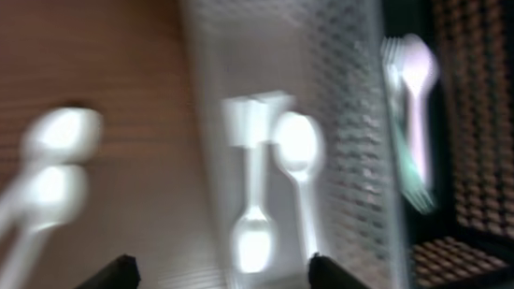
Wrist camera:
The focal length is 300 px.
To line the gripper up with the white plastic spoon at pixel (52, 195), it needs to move 14.6 centimeters left.
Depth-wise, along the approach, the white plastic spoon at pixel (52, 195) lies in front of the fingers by 15.4 centimeters.
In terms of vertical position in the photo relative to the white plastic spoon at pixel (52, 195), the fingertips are further down.
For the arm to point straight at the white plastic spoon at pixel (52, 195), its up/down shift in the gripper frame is 6.9 centimeters down.
